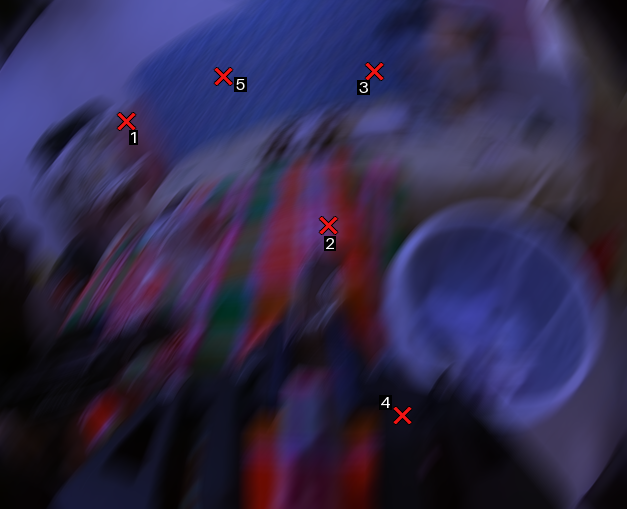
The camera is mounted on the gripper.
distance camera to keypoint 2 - 282 mm
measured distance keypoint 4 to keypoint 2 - 244 mm
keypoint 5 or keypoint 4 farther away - keypoint 5
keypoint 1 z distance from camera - 1110 mm
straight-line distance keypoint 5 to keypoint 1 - 777 mm
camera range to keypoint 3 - 1027 mm
